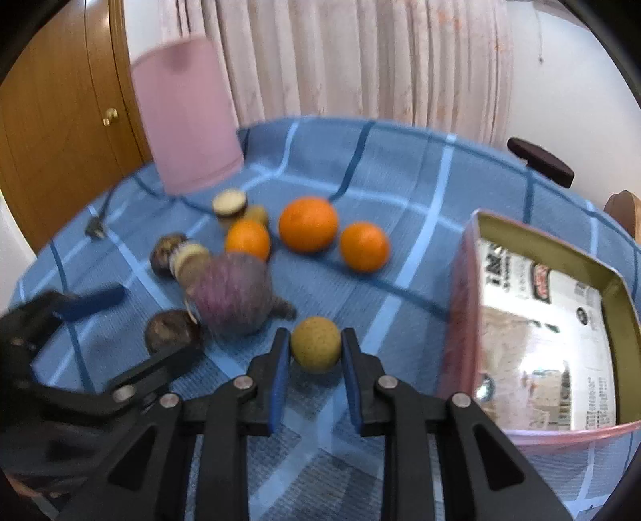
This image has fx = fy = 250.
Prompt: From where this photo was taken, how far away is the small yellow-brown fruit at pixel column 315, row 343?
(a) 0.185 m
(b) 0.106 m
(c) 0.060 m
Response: b

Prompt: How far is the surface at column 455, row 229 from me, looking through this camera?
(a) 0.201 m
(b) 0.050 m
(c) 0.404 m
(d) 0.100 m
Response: a

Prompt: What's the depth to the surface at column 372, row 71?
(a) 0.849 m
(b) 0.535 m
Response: a

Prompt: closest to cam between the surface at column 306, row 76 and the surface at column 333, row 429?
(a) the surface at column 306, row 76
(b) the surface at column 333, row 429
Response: b

